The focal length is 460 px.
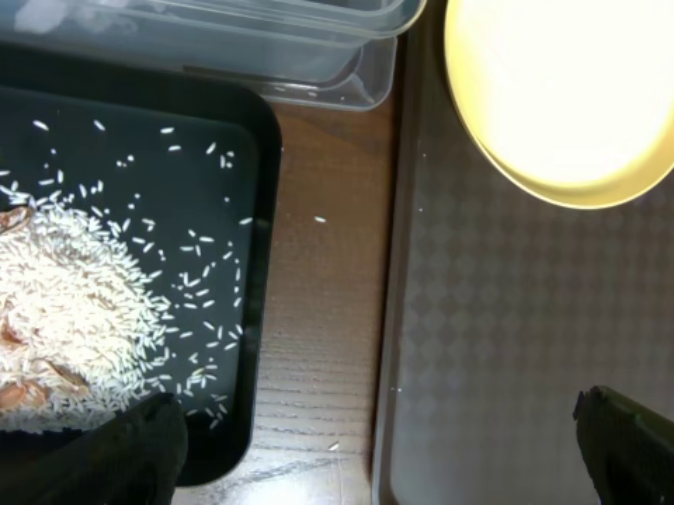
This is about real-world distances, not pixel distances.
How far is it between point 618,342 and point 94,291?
322 mm

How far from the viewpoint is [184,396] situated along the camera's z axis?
0.818ft

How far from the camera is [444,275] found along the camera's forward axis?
0.272 metres

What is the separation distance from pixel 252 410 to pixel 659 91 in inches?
12.65

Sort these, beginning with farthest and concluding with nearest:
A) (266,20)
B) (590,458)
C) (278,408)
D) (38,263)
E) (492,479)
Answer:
(492,479)
(278,408)
(38,263)
(266,20)
(590,458)

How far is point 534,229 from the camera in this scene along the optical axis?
0.921 ft

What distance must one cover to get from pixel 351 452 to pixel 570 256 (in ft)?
0.610

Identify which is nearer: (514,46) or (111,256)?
(111,256)

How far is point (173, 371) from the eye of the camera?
0.248 metres

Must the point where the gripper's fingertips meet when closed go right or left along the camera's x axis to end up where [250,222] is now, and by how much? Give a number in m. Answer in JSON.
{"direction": "left", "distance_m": 0.053}

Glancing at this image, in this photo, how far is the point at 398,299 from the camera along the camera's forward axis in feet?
0.877

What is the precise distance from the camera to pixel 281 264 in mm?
257

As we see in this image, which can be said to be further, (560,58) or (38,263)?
(560,58)

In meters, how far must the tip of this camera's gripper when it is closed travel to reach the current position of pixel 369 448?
0.194

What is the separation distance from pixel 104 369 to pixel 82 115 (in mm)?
128

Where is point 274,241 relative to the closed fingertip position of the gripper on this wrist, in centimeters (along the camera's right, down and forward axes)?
(-4.1, -4.0, 16.1)

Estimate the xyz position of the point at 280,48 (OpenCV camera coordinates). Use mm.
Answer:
(-25, -92, 208)

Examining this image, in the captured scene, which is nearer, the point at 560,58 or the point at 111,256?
the point at 111,256

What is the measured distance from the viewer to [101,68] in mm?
206

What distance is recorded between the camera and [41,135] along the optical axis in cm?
23.3

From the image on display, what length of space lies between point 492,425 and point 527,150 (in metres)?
0.175

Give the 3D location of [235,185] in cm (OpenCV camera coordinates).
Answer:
(-5.4, -3.6, 24.9)

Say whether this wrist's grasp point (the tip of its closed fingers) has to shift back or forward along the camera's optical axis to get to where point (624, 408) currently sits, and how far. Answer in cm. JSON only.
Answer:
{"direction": "back", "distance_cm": 2.2}

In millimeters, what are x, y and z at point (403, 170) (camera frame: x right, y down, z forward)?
(39, -48, 265)

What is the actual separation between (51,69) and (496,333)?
0.889 feet

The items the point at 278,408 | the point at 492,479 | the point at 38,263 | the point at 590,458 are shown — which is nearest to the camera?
the point at 590,458

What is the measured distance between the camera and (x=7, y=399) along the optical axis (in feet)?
0.771
